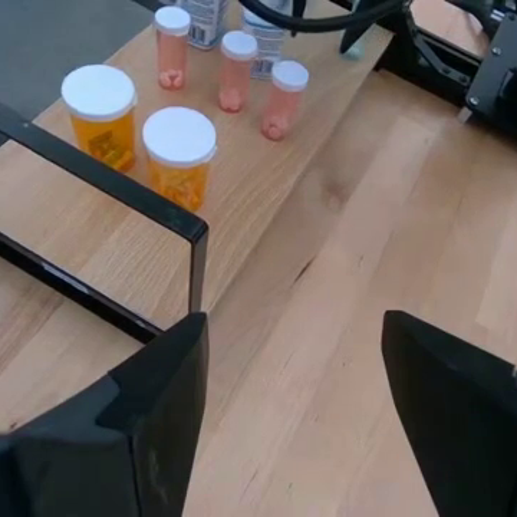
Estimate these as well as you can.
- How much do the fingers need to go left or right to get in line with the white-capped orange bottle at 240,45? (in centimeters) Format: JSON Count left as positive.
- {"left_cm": 2.7}
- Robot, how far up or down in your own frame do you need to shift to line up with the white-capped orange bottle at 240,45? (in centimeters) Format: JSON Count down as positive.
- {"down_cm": -8.1}
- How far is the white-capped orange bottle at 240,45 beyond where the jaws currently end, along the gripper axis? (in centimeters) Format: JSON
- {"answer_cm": 28.4}
